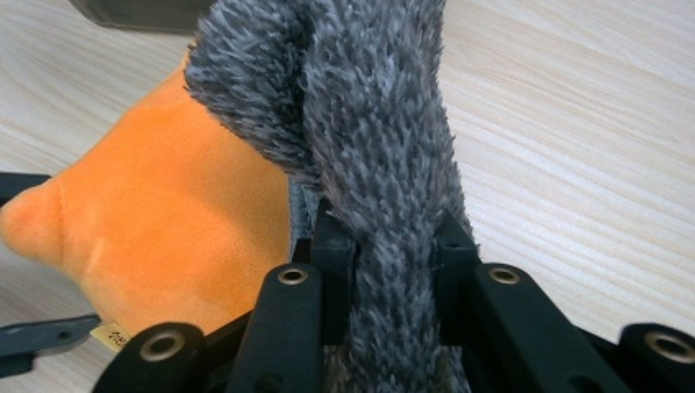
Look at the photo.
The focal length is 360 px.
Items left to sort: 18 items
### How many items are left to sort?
There are 18 items left to sort.

### Compare the depth of the grey cloth seen at x=361, y=123 and the point at x=584, y=287. Which is farther? Answer in a sentence.
The point at x=584, y=287 is farther.

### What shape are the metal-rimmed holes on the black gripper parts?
Round

### What's the z-distance of the point at x=610, y=112 from the camera (inches)? Tell me briefly.
Roughly 9.6 in from the viewpoint.

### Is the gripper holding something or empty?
Holding

### Judge whether the point at x=346, y=135 lies more than 6 in away from the camera.
No.

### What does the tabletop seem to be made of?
Light wood or wood-effect laminate

